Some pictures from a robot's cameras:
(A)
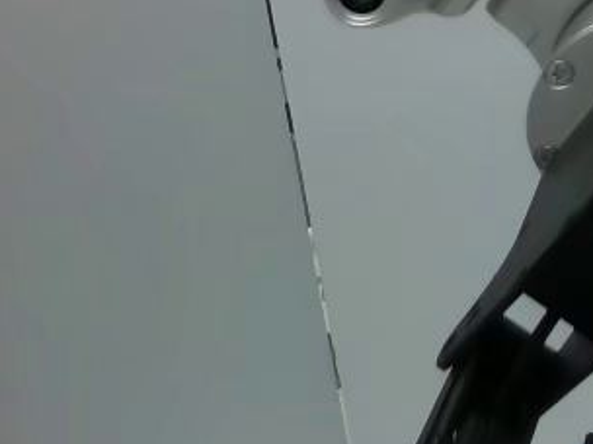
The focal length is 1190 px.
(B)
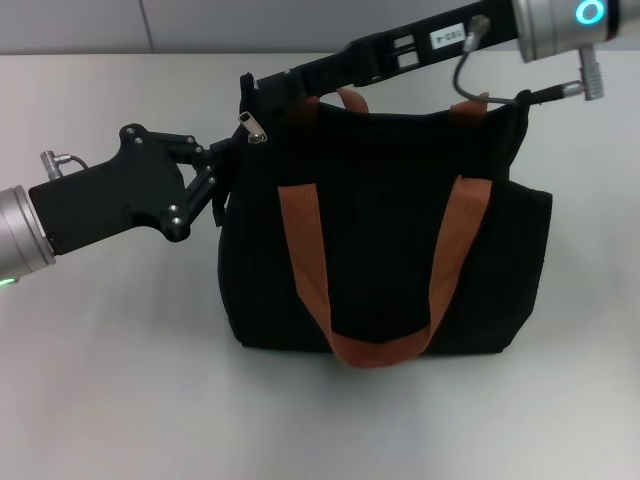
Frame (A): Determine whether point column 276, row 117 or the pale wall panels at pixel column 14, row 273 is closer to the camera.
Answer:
The pale wall panels at pixel column 14, row 273.
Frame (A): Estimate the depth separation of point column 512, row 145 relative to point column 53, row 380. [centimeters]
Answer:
22.5cm.
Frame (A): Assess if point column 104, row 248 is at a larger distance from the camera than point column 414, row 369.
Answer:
Nope.
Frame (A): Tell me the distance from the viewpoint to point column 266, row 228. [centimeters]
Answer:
94.2cm.
